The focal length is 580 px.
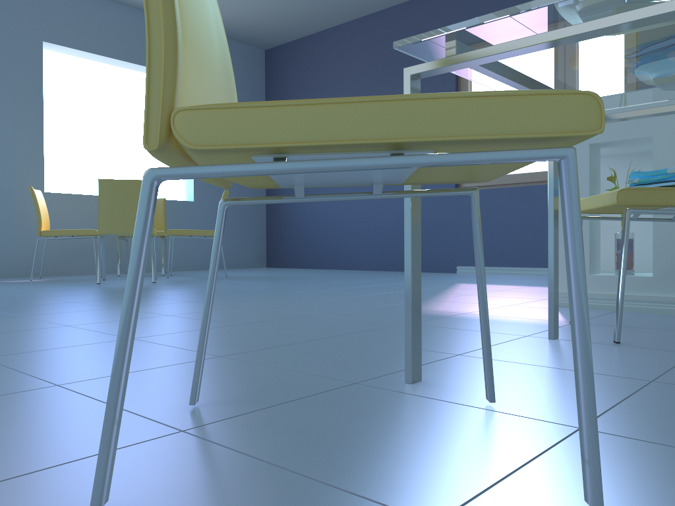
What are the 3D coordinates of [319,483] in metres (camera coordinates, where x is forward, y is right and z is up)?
(0.60, -0.02, -0.24)

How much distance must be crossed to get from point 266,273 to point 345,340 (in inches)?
154

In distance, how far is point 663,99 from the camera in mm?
1353

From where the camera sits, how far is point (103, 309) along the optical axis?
2268 millimetres

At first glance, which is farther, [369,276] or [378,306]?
[369,276]

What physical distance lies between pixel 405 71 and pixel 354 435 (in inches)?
24.5

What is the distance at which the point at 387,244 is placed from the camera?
558 centimetres

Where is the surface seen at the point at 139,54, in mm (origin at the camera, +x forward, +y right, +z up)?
(5557, -1883, 1889)

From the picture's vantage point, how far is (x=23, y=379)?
1079mm

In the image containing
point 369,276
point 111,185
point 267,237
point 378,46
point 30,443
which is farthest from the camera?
point 267,237

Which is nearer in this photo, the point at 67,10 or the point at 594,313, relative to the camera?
the point at 594,313

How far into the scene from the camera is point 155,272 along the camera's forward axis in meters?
3.99

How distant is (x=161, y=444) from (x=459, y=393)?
0.48 meters

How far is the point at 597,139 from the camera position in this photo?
2.17 m

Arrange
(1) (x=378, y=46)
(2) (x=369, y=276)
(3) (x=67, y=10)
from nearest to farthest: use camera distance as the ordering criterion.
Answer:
(2) (x=369, y=276)
(3) (x=67, y=10)
(1) (x=378, y=46)

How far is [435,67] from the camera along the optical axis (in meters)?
0.98

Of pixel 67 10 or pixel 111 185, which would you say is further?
pixel 67 10

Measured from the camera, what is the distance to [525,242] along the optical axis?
466 cm

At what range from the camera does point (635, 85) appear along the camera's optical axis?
4.07 feet

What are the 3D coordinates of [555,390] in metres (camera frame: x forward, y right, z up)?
(0.97, 0.36, -0.23)

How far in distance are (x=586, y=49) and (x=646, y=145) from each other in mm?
1458

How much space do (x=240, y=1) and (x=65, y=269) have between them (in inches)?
113

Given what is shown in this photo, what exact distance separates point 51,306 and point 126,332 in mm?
2160
